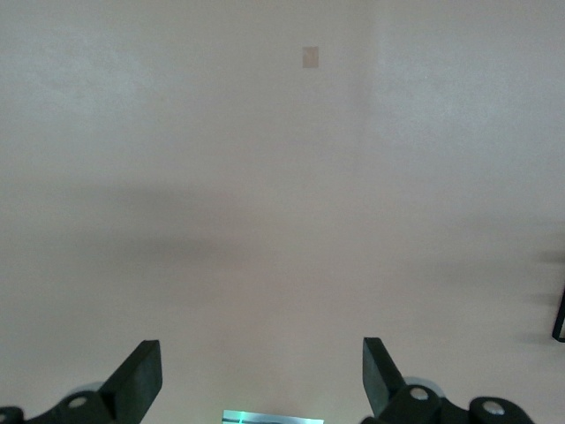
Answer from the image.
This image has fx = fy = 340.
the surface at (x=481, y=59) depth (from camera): 49.5cm
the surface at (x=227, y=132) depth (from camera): 52.7cm
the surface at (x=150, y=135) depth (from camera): 53.0cm
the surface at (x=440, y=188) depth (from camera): 54.0cm
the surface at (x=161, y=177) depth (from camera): 54.5cm
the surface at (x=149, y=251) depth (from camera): 57.5cm
